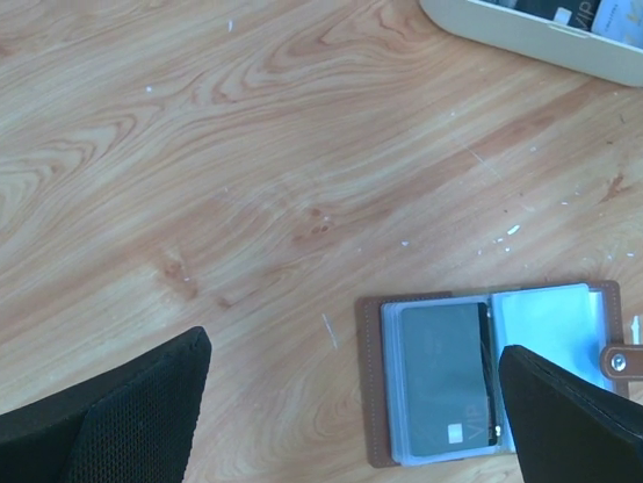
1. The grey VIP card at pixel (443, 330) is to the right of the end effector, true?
Yes
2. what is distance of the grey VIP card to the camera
Approximately 11.6 in
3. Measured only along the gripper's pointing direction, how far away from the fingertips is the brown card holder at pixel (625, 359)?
Approximately 2.8 in
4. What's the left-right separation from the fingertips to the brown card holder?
6.0 in to the right
